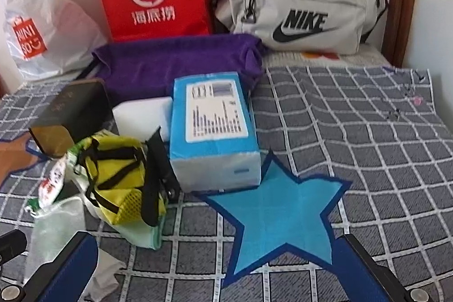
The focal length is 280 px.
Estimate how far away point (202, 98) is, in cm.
32.8
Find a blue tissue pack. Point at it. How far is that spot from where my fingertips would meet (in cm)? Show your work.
Where the fingertips would meet: pixel (217, 231), depth ~ 12.9 cm
Blue tissue pack: pixel (213, 134), depth ~ 27.9 cm
Forward = object depth - fingertip depth = 27.9 - 12.9 = 15.0 cm
Right of the fingertips ~ -0.3 cm
Down from the fingertips ~ -5.8 cm
Straight-line distance = sqrt(forward**2 + right**2 + down**2) = sqrt(15.0**2 + (-0.3)**2 + (-5.8)**2) = 16.1 cm
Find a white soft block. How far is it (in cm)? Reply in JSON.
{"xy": [138, 118], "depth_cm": 33.3}
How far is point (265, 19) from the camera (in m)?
0.500
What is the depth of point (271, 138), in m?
0.353
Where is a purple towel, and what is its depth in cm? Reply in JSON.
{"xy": [136, 70], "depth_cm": 51.9}
